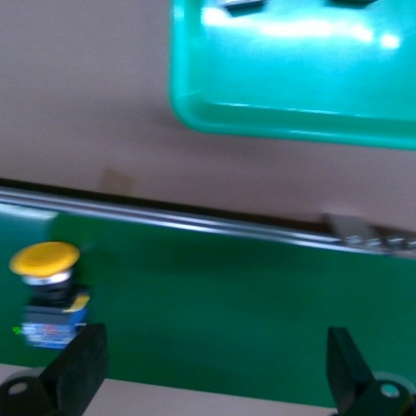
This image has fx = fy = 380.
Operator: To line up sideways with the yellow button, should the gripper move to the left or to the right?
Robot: left
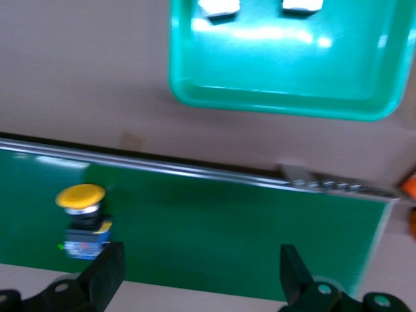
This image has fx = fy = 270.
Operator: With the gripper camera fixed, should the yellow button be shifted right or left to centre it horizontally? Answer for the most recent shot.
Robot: right
